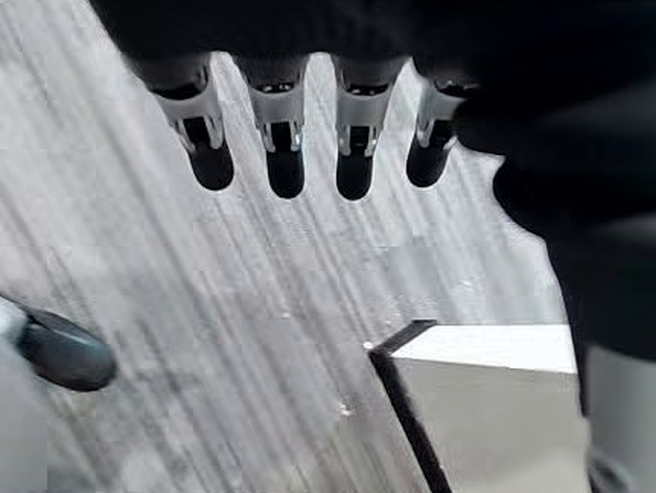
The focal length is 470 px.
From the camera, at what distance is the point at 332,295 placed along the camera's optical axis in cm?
72.3

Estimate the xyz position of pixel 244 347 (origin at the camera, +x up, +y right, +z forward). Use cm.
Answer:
(-14.2, -11.7, 65.9)

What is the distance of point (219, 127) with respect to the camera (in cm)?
15.0

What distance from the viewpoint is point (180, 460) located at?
60.2 centimetres

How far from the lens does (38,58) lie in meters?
0.617

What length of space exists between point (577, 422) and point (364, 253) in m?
0.397

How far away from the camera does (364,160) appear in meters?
0.194

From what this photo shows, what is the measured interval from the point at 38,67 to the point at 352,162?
57.9cm

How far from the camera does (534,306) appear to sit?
2.893ft

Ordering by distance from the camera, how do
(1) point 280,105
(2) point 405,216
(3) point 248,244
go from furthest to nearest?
(2) point 405,216 → (3) point 248,244 → (1) point 280,105

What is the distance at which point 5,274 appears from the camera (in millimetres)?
565

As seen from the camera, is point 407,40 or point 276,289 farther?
point 276,289

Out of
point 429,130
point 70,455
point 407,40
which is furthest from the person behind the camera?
point 70,455

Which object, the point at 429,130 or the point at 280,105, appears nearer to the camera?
the point at 280,105

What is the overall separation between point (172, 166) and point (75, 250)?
16.1 centimetres

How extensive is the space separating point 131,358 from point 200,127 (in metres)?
0.535

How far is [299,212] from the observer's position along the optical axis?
28.38 inches

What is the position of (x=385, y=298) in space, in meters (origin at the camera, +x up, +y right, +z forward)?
(-0.085, 0.093, 0.759)

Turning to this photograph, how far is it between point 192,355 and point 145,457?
137 millimetres

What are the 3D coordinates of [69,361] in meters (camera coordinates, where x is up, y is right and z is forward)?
(-0.134, -0.297, 0.554)

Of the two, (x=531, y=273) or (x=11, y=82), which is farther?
(x=531, y=273)

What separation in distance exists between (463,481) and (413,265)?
0.345 meters

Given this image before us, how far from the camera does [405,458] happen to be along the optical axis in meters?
0.729
